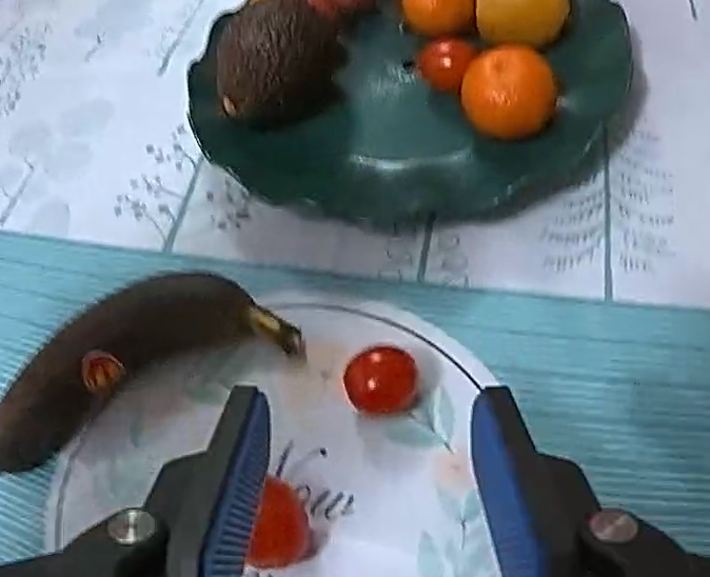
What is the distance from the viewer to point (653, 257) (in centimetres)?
25.7

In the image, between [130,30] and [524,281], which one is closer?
[524,281]

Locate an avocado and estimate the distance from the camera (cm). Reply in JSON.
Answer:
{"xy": [278, 59], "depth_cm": 29.6}

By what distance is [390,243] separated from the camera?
0.942 ft

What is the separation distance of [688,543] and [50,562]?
0.679 feet

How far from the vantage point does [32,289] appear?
31.5cm

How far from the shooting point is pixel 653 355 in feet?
0.77

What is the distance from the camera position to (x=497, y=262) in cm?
27.2

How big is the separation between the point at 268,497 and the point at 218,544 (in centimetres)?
13.7

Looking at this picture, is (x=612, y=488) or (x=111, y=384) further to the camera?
(x=111, y=384)

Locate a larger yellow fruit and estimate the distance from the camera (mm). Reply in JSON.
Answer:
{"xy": [523, 1], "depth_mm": 299}

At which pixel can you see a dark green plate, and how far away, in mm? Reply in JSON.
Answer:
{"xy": [368, 164], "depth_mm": 306}

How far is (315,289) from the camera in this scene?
28.2 centimetres

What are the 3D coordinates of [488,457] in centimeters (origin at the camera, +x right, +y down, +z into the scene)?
(2.3, 3.0, 10.8)

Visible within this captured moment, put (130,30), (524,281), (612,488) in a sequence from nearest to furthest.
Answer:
(612,488)
(524,281)
(130,30)

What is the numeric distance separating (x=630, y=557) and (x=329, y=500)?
0.17 meters

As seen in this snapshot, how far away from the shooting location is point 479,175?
286mm

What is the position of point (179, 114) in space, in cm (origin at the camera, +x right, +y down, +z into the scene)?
(-10.5, -10.2, 36.3)

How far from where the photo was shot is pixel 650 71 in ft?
1.02
